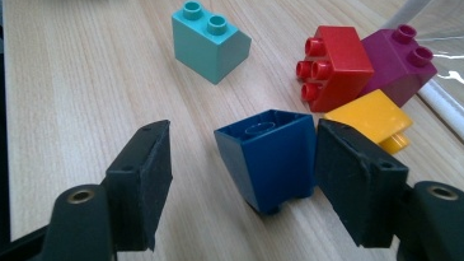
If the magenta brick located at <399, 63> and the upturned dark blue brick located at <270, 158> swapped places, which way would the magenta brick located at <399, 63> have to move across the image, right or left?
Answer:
left
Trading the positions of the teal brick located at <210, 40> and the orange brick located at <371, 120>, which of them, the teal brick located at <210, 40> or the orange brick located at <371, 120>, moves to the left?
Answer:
the orange brick
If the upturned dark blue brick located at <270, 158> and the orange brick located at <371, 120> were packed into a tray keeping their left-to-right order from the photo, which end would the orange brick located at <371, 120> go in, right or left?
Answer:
right
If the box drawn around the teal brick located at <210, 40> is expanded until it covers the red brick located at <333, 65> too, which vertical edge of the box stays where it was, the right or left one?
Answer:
left
